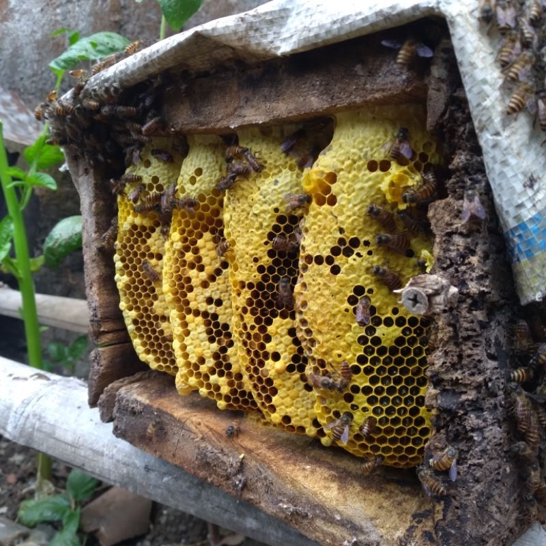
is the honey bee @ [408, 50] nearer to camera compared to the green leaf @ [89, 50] yes
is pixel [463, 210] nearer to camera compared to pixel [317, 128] yes
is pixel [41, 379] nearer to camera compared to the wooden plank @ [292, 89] no
